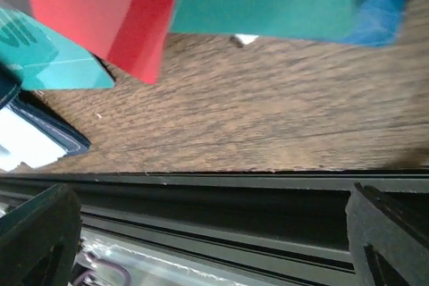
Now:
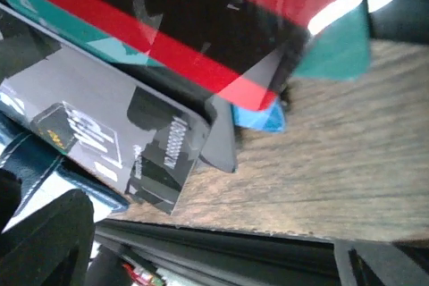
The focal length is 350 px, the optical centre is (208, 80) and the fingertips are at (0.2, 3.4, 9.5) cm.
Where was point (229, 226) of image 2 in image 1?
[221, 168]
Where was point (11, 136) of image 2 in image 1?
out of view
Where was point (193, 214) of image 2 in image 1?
[179, 158]
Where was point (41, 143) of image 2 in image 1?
out of view
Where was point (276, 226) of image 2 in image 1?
[284, 162]
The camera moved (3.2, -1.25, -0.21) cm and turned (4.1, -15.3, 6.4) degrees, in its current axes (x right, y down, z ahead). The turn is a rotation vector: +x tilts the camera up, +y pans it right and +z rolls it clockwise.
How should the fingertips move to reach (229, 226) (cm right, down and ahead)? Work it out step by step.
Same point in image 1: (221, 168)
Lens distortion: small
Corrected for the turn = (221, 168) rotated by (-4.1, 15.3, -6.4) degrees = (331, 193)
Shift in x = 331 - 229 = 102 px
Pixels from centre = 331 - 208 = 123 px
Depth = (focal length × move right - pixels from centre × move ahead) / shift = (350 × 3.2 - 123 × (-0.21)) / 102 = (1120 - (-25.83)) / 102 = 1145.83 / 102 = 11.2 cm
Right of the camera = (x - centre x) × depth / focal length = (229 - 208) × 11.2 / 350 = 0.7 cm
Down from the camera = (y - centre y) × depth / focal length = (226 - 80) × 11.2 / 350 = 4.7 cm
From the fingertips = (right, down, depth) - fingertips = (0.7, 4.7, 11.2) - (0.2, 3.4, 9.5) = (0.5, 1.3, 1.7) cm
If I closed now, would that point be between the fingertips? no
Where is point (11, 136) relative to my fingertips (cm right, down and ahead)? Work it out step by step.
Same point in image 1: out of view, so can't triangulate
Estimated depth ≈ 15.9 cm
Right of the camera ≈ -9.1 cm
Down from the camera ≈ 2.6 cm
From the fingertips = (right, down, depth) - fingertips = (-9.1, 2.6, 15.9) - (0.2, 3.4, 9.5) = (-9.3, -0.8, 6.4) cm
If I closed now, would that point be between the fingertips? no
